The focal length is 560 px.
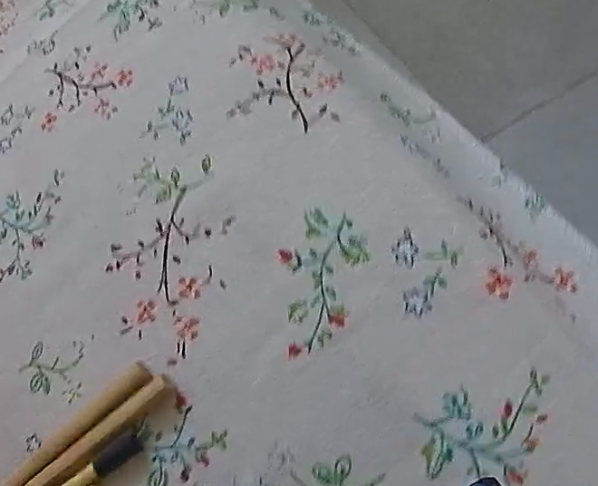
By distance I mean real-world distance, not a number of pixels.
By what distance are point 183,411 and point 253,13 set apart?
0.594 feet

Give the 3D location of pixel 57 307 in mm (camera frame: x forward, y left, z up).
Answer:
(226, 105, -26)

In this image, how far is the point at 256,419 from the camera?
0.192 m

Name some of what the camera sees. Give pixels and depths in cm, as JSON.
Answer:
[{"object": "cloth", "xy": [245, 188], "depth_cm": 21.9}]

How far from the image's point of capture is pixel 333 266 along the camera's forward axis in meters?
0.202

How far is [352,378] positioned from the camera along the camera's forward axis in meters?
0.188

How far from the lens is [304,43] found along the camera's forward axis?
243mm

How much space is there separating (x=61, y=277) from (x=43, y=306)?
0.050 ft

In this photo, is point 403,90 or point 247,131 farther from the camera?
point 403,90

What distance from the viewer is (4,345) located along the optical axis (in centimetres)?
22.8

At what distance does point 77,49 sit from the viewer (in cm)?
27.0

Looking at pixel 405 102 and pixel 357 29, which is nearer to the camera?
pixel 405 102

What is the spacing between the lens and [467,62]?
1.675 ft

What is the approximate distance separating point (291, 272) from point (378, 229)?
35mm

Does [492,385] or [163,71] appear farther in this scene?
[163,71]

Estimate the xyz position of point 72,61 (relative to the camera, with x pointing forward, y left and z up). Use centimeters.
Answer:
(26.8, 11.6, 10.0)

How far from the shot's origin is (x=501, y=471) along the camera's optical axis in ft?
0.548

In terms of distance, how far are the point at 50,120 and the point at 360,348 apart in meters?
0.190
